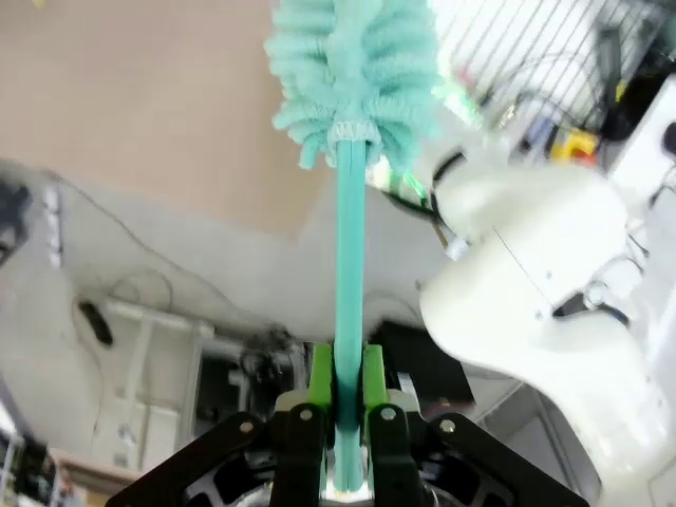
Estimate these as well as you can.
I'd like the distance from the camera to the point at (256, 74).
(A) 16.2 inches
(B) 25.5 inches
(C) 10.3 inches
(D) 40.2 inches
(A)
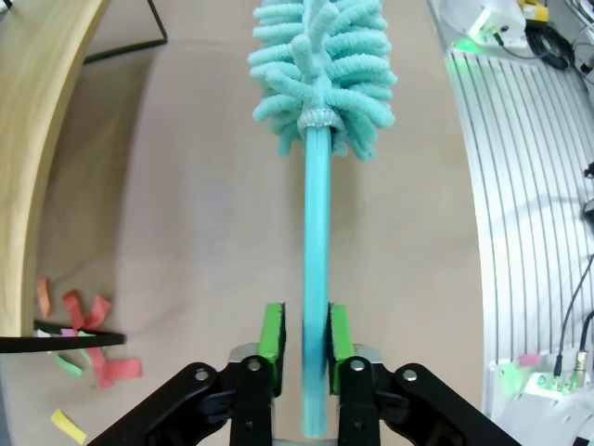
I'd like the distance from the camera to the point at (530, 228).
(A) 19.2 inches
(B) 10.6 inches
(A)
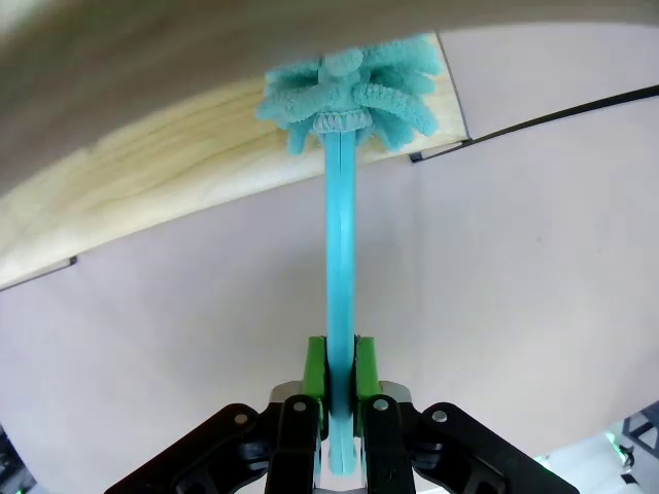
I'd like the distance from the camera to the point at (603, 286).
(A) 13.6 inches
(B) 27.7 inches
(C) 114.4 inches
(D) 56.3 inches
(A)
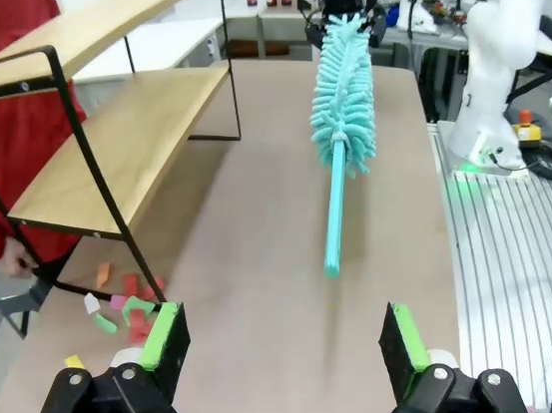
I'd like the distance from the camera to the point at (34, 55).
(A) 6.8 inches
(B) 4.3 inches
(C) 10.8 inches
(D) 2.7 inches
(C)
